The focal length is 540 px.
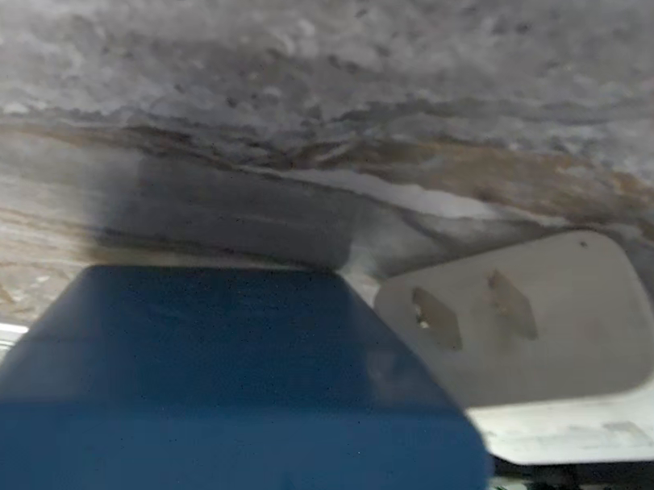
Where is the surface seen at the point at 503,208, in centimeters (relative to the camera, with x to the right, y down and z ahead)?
(2.9, -0.7, 10.2)

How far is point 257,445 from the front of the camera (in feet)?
0.212

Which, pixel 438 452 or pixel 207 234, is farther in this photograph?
pixel 207 234

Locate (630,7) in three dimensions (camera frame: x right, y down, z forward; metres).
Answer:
(0.033, -0.025, 0.064)

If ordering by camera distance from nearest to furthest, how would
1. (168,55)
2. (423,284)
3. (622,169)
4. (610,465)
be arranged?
(168,55), (622,169), (423,284), (610,465)

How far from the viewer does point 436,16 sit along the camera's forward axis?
0.063m

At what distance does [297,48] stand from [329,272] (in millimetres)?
61

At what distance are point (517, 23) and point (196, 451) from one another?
58 mm

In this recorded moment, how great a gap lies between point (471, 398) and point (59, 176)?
80 millimetres

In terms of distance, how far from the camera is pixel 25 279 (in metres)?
0.120

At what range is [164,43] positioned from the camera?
62mm

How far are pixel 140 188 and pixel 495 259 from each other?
67 mm

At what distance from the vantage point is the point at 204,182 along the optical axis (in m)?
0.089

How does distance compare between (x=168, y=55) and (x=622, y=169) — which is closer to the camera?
(x=168, y=55)

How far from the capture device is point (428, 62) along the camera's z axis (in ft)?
0.227

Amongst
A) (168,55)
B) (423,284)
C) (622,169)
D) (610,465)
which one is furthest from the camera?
(610,465)

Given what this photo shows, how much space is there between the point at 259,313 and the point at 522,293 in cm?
4.7

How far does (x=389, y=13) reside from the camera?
0.062 metres

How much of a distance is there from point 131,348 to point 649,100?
0.076m

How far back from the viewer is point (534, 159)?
0.089 metres

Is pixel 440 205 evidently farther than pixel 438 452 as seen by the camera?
Yes

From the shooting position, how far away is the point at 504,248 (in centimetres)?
11.1

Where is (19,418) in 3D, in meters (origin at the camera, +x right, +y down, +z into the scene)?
(-0.035, 0.018, 0.059)
